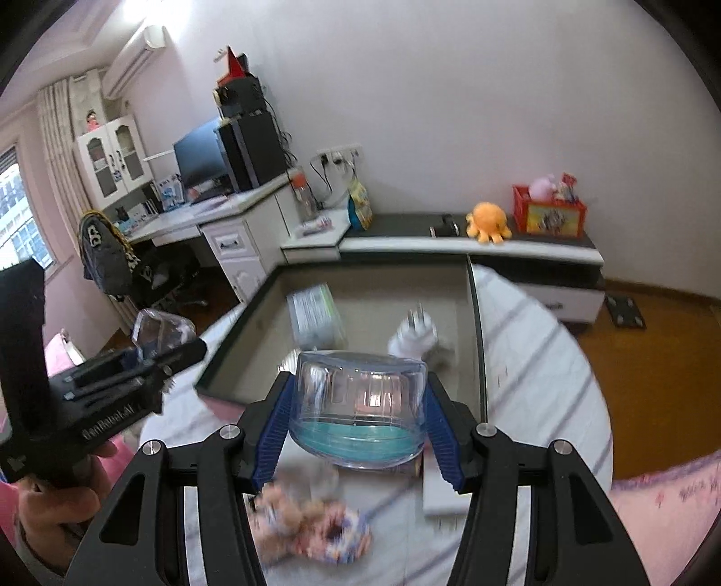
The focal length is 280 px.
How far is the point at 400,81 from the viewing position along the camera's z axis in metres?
0.923

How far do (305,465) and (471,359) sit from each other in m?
0.191

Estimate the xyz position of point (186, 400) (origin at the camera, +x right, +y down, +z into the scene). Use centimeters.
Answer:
(-22.2, 12.0, 30.2)

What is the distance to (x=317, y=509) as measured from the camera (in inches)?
6.36

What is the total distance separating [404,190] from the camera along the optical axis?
1.295 meters

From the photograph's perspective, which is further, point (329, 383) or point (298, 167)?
point (298, 167)

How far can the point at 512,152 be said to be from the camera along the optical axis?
97.4 centimetres

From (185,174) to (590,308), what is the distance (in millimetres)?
2381

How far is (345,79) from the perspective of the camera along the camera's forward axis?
0.975 m

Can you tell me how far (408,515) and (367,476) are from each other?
50 mm

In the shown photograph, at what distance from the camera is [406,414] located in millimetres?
89

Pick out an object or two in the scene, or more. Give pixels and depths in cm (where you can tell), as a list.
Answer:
- white flat box (444,494): 16.5 cm
- clear packet (313,313)

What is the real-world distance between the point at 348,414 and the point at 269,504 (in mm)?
139

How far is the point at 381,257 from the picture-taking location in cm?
36.4

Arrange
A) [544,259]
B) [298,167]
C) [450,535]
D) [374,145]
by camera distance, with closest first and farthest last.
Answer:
[450,535] → [544,259] → [374,145] → [298,167]

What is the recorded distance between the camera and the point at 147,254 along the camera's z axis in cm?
139.4

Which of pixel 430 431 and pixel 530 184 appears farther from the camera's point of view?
pixel 530 184

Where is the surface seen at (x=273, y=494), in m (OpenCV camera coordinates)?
(-0.058, 0.131, 0.159)
